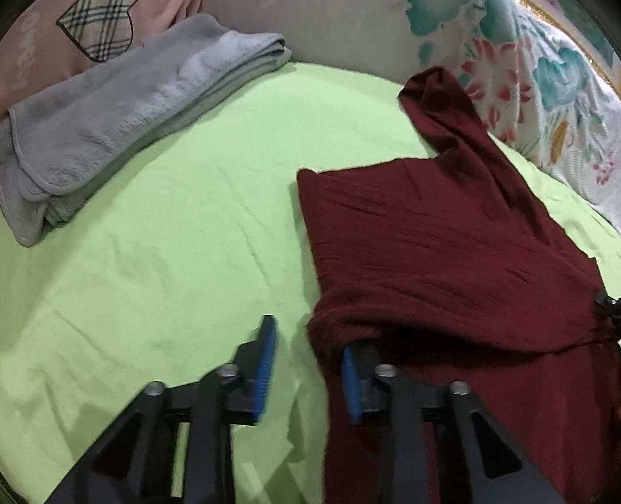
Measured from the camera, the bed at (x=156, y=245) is 15 centimeters away.
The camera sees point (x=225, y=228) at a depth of 17 centimeters.
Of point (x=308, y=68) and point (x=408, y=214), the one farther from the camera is point (x=308, y=68).
